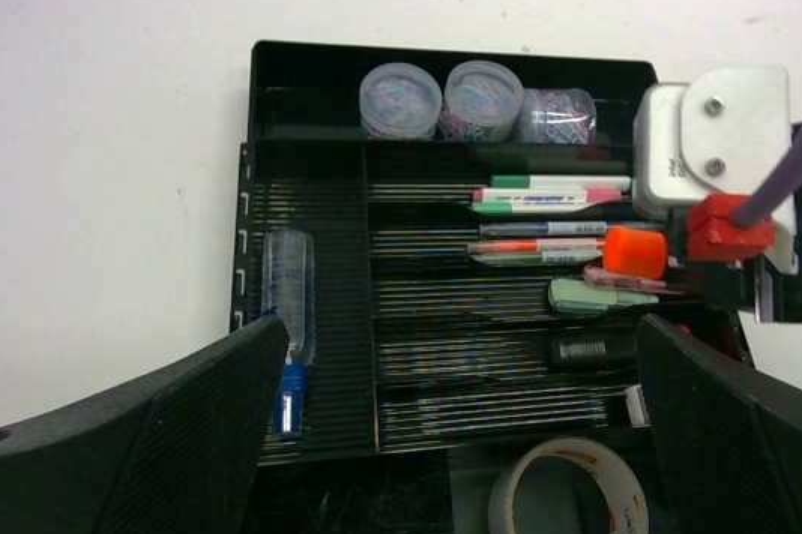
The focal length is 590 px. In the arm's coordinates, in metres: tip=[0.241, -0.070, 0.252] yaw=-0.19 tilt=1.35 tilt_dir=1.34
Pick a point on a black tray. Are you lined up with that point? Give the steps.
Black tray: pixel (304, 63)
Going straight down, the gripper lands at: (395, 485)
Error right in the picture ≈ -0.093 m
Error up in the picture ≈ 0.295 m
Picture right, in the arm's axes = (cos(yaw), sin(yaw)) = (cos(-0.19), sin(-0.19)) = (0.982, -0.189)
Picture up, in the arm's axes = (-sin(yaw), cos(yaw)) = (0.189, 0.982)
Move = error right · picture right + error up · picture up = -0.093 · (0.982, -0.189) + 0.295 · (0.189, 0.982) = (-0.036, 0.307) m
Target = tip + move = (0.241, -0.070) + (-0.036, 0.307) = (0.205, 0.237) m
Length of the move = √((-0.036)² + 0.307²) = 0.309 m
Lined up (within 0.02 m)? 0.309 ≥ 0.02, so no
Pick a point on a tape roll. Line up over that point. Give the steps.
Tape roll: pixel (569, 515)
Going straight down, the gripper lands at: (395, 485)
Error right in the picture ≈ 0.112 m
Error up in the picture ≈ -0.015 m
Picture right, in the arm's axes = (cos(yaw), sin(yaw)) = (cos(-0.19), sin(-0.19)) = (0.982, -0.189)
Picture up, in the arm's axes = (-sin(yaw), cos(yaw)) = (0.189, 0.982)
Move = error right · picture right + error up · picture up = 0.112 · (0.982, -0.189) + (-0.015) · (0.189, 0.982) = (0.107, -0.036) m
Target = tip + move = (0.241, -0.070) + (0.107, -0.036) = (0.348, -0.106) m
Length of the move = √(0.107² + (-0.036)²) = 0.113 m
Lined up already (within 0.02 m)? 0.113 ≥ 0.02, so no
